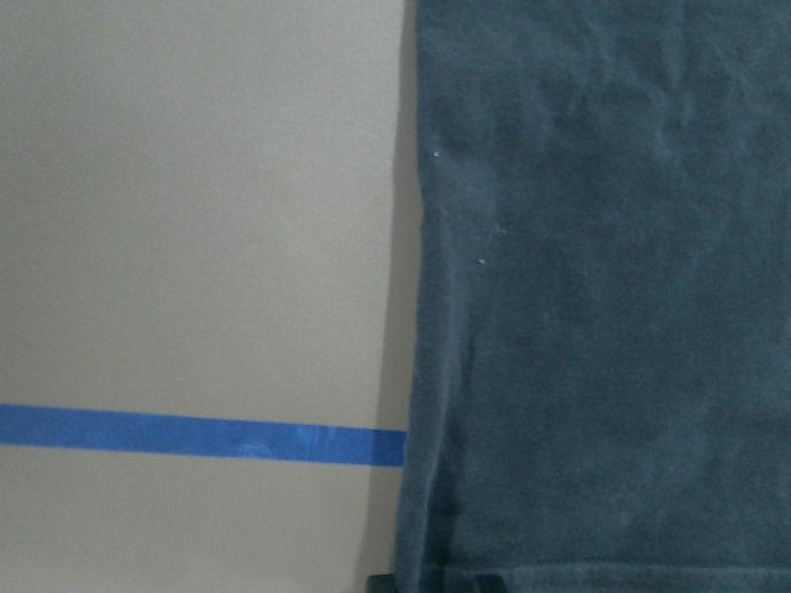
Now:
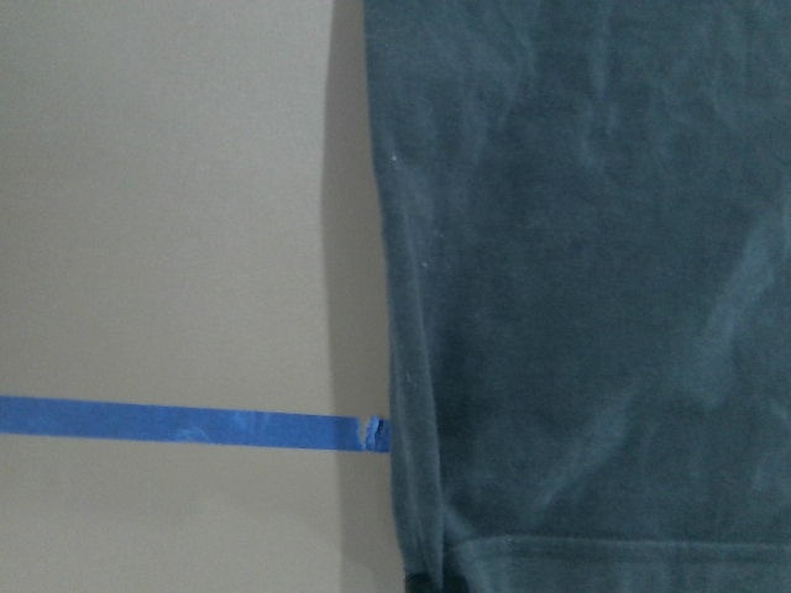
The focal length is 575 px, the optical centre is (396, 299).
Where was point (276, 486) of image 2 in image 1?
[342, 505]
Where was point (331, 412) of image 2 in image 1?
[399, 426]
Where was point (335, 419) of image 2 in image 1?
[403, 434]
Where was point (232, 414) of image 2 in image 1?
[296, 428]
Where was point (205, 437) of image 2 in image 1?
[268, 453]
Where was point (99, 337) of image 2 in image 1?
[158, 347]
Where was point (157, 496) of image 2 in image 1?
[219, 515]
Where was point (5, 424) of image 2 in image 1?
[62, 438]
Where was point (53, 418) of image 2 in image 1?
[111, 432]
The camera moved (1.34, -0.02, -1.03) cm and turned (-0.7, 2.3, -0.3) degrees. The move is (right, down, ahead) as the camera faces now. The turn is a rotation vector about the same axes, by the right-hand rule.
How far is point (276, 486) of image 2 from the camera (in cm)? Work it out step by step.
Match in image 1: (342, 505)
Lens distortion: small
Without the rotation = (342, 505) rotated by (0.7, -2.3, 0.3) degrees = (318, 498)
Shift in x = 318 - 276 = 42 px
Pixels from centre = 318 - 396 = -78 px
Depth = (focal length × move right - pixels from centre × move ahead) / shift = (575 × 1.34 - (-78) × (-1.03)) / 42 = (770.5 - 80.34) / 42 = 690.16 / 42 = 16.4 cm
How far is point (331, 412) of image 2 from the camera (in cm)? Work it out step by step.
Match in image 1: (399, 426)
Lens distortion: small
Without the rotation = (399, 426) rotated by (0.7, -2.3, 0.3) degrees = (375, 419)
Shift in x = 375 - 331 = 44 px
Pixels from centre = 375 - 396 = -21 px
Depth = (focal length × move right - pixels from centre × move ahead) / shift = (575 × 1.34 - (-21) × (-1.03)) / 44 = (770.5 - 21.63) / 44 = 748.87 / 44 = 17.0 cm
